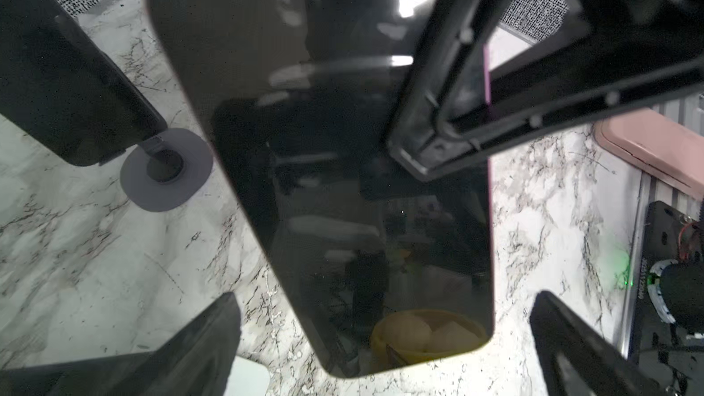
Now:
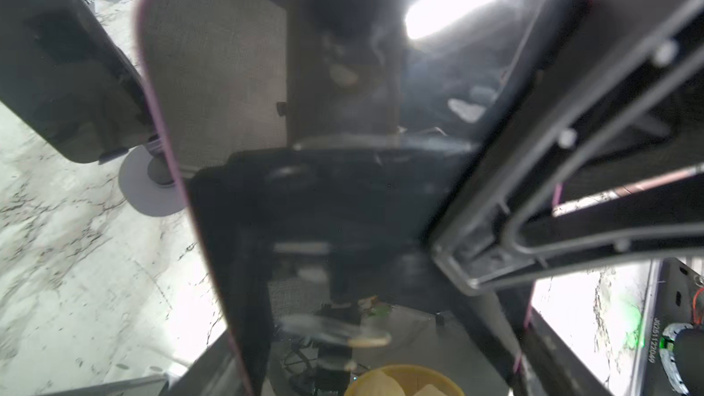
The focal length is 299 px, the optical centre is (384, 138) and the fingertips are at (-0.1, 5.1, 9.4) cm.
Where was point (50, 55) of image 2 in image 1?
[41, 67]
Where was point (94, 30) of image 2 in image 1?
[82, 42]
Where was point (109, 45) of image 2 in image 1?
[97, 53]
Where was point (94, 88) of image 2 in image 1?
[86, 94]
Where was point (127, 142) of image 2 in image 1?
[124, 143]
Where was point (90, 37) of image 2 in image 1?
[78, 48]
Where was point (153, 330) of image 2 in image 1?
[168, 314]
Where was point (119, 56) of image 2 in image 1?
[106, 62]
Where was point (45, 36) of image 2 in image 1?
[34, 48]
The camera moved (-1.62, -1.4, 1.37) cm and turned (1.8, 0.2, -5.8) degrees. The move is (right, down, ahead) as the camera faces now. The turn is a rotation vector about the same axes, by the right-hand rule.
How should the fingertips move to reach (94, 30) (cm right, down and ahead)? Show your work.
Same point in image 1: (82, 42)
Lens distortion: small, but non-square pixels can throw off triangulation
Depth ≈ 19.4 cm
Right of the camera ≈ -18.9 cm
Down from the camera ≈ -6.6 cm
Offset = (right, down, depth) - fingertips = (-18.9, -6.6, 19.4) - (-0.1, 5.1, 9.4) = (-18.8, -11.7, 10.0) cm
If I closed now, would that point be between the fingertips? no
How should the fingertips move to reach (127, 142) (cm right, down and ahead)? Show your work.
Same point in image 1: (124, 143)
Lens distortion: small
Corrected for the turn = (124, 143) rotated by (-1.8, -0.2, 5.8) degrees = (123, 126)
Disparity in y = 126 - 142 = -16 px
Pixels from centre = 126 - 138 = -12 px
Depth = (focal length * move down - pixels from centre * move ahead) / disparity = (299 * (-1.4) - (-12) * 1.37) / (-16) = (-418.6 - (-16.44)) / (-16) = -402.16 / (-16) = 25.1 cm
Right of the camera = (x - centre x) * depth / focal length = (127 - 384) * 25.1 / 299 = -21.6 cm
Down from the camera = (y - centre y) * depth / focal length = (142 - 138) * 25.1 / 299 = 0.3 cm
Offset = (right, down, depth) - fingertips = (-21.6, 0.3, 25.1) - (-0.1, 5.1, 9.4) = (-21.5, -4.8, 15.7) cm
If I closed now, would that point be between the fingertips? no
